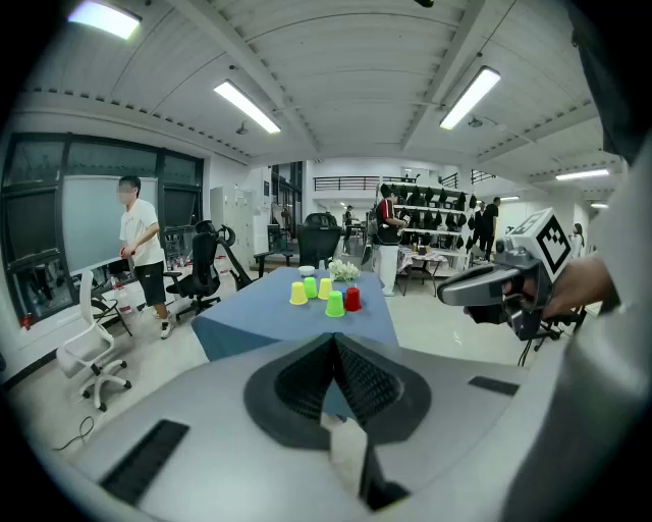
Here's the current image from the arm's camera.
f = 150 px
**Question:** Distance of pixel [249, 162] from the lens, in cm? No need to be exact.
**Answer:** 352 cm

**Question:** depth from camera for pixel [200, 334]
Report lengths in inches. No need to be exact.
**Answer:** 19 in

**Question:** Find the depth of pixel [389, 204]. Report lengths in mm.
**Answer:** 1950 mm

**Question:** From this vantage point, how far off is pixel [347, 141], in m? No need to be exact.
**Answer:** 2.91 m

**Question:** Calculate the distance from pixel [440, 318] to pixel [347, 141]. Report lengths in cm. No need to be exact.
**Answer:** 373 cm

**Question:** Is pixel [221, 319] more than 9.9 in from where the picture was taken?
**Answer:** yes

